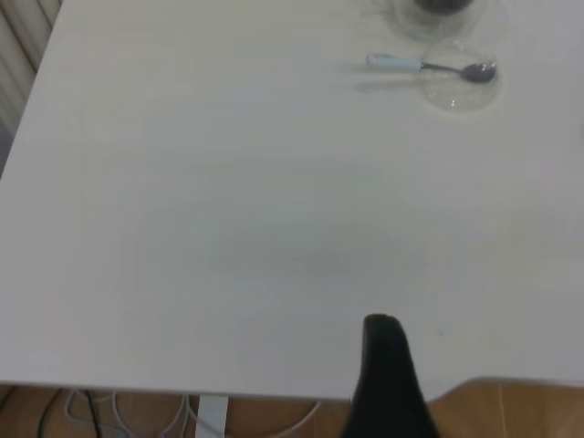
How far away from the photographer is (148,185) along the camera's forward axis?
535 millimetres

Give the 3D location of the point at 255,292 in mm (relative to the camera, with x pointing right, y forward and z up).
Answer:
(-37, 490, -59)

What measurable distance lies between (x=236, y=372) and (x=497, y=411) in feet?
3.40

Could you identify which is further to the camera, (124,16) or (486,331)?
(124,16)

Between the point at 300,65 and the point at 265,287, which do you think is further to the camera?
the point at 300,65

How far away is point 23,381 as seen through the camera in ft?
1.50

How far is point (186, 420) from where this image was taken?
4.517 feet

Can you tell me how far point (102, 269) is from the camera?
1.636ft

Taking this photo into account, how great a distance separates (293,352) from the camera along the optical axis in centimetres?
46.6

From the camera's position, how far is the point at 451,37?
61.1 cm

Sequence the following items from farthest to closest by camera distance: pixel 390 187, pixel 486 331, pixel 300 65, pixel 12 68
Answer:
pixel 12 68, pixel 300 65, pixel 390 187, pixel 486 331

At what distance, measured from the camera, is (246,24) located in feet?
2.05

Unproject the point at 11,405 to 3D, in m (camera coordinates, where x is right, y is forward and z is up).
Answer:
(-0.714, 1.404, -0.450)

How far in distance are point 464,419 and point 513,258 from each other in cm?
92.3

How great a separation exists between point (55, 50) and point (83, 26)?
0.139 ft

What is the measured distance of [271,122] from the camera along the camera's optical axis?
0.57m

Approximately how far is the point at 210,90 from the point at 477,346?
0.36 metres

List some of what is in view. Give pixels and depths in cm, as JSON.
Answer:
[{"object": "spoon", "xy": [429, 66], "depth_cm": 59.3}]
